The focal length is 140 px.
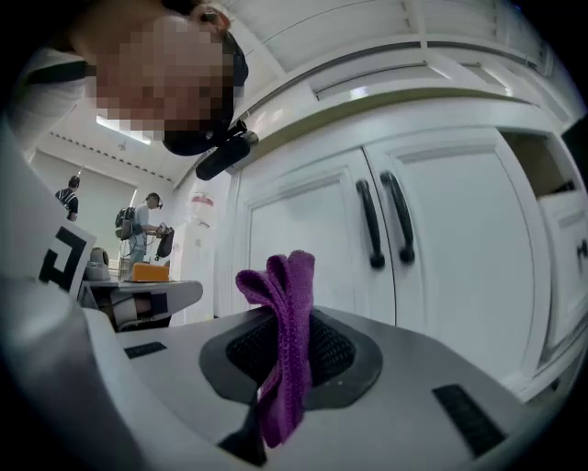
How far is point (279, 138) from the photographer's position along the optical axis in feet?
0.897

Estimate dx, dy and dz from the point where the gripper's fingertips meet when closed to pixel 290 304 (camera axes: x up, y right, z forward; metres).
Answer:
(0.009, 0.004, -0.022)

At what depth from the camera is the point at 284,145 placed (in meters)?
0.284

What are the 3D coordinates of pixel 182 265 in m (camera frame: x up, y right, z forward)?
(-0.204, -0.796, 0.813)

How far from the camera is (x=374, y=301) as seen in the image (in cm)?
15.0

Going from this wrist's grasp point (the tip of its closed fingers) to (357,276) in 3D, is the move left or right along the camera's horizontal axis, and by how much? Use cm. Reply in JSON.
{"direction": "right", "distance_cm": 8.7}

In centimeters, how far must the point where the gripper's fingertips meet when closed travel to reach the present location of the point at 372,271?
11.7

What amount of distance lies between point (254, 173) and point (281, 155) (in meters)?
0.080

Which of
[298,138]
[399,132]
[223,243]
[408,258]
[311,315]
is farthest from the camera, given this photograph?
[223,243]

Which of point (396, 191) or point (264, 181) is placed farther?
point (264, 181)

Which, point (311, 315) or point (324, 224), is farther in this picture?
point (324, 224)

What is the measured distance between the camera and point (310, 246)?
8.25 inches

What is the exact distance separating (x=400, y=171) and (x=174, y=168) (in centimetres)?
410.9

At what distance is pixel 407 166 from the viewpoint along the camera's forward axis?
155 mm

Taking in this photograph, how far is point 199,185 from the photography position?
1.068m

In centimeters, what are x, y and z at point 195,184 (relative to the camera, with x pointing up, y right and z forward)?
(48.1, -92.7, 108.3)

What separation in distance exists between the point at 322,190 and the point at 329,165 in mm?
48

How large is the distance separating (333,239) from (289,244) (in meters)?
0.072

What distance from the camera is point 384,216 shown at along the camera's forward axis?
0.534 ft

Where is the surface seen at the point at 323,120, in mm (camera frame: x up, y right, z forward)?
(235, 58, 233)

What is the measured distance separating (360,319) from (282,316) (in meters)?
0.049

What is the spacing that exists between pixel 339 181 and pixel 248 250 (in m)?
0.210

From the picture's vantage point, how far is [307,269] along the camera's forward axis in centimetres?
10.2

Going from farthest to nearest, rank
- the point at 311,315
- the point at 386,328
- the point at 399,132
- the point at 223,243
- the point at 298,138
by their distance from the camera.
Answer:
the point at 223,243
the point at 298,138
the point at 399,132
the point at 311,315
the point at 386,328

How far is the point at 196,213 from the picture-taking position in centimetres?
102.1

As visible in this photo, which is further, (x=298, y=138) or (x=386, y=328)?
(x=298, y=138)

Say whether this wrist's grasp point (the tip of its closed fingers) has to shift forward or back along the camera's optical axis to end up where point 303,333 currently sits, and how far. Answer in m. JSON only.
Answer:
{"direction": "back", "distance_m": 0.026}
